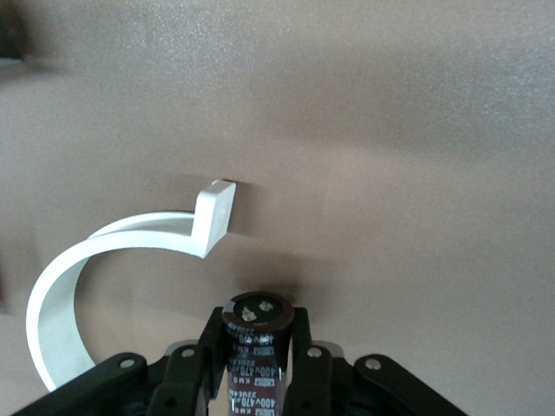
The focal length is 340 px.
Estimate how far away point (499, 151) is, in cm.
12.3
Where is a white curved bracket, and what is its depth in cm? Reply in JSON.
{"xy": [61, 355], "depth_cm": 18.4}
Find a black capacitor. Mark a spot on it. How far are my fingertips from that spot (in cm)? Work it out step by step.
Where the fingertips would meet: at (259, 338), depth ≈ 16.4 cm
Black capacitor: at (257, 316), depth ≈ 13.3 cm
Ahead = object depth - fingertip depth = 13.3 - 16.4 = -3.1 cm
Right of the fingertips ≈ 0.1 cm
Down from the fingertips ≈ -2.1 cm
Total distance = √(ahead² + right² + down²) = √((-3.1)² + 0.1² + (-2.1)²) = 3.7 cm
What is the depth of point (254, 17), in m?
0.12
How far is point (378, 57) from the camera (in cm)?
11.7
